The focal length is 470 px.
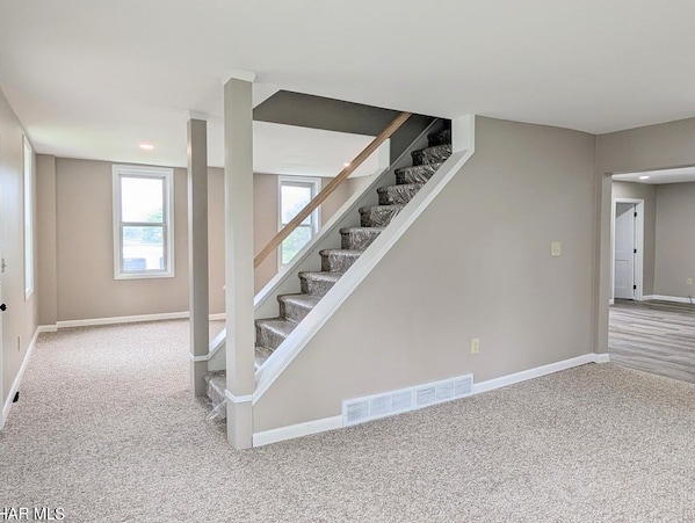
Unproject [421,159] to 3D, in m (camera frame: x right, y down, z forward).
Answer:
(0.73, -1.01, 4.64)

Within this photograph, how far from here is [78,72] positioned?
2819 mm

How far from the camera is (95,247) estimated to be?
6.59m

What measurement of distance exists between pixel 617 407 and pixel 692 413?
0.49 m

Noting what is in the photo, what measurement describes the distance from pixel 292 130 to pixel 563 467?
342 cm

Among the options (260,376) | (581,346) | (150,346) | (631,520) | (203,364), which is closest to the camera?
(631,520)

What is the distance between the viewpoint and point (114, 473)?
2581mm

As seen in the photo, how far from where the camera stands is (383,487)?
241 centimetres

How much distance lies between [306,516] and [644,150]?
13.4ft

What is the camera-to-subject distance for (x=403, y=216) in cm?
354

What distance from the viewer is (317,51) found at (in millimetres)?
2444

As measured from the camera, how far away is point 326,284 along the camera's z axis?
3.90m

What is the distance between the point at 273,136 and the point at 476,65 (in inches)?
99.1

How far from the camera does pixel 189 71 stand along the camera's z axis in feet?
9.08

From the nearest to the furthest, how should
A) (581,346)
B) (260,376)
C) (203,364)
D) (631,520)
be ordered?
(631,520)
(260,376)
(203,364)
(581,346)

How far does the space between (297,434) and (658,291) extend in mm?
8753

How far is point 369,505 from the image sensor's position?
2.26 meters

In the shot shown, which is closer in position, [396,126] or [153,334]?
[396,126]

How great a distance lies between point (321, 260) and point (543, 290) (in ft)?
6.70

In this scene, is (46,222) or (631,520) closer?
(631,520)

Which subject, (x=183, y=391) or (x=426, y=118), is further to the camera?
(x=426, y=118)

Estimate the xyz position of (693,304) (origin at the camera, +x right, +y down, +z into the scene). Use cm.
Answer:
(618, 77, 838)

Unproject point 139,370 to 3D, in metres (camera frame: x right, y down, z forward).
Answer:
(-1.97, 1.03, 4.52)
